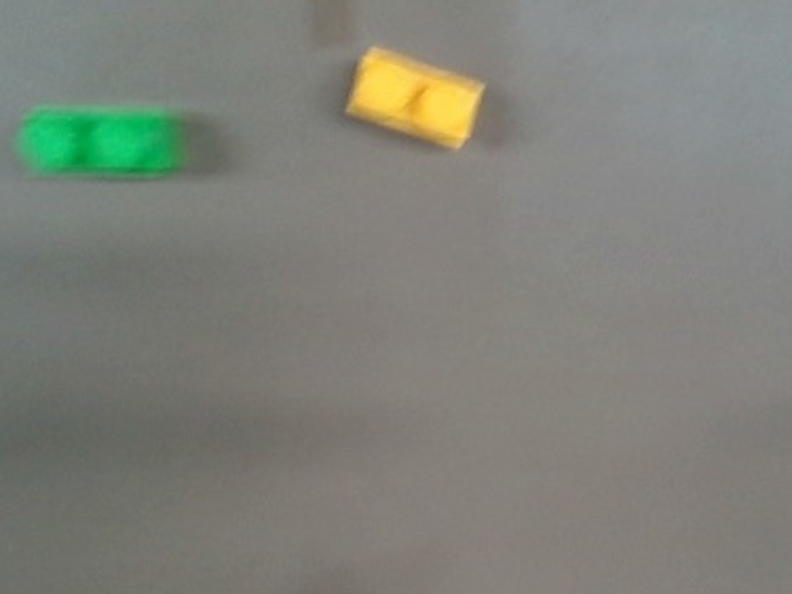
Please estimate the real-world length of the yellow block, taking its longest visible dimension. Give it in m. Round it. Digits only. 0.06
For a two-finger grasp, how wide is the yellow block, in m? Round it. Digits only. 0.04
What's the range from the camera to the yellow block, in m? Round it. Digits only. 0.42
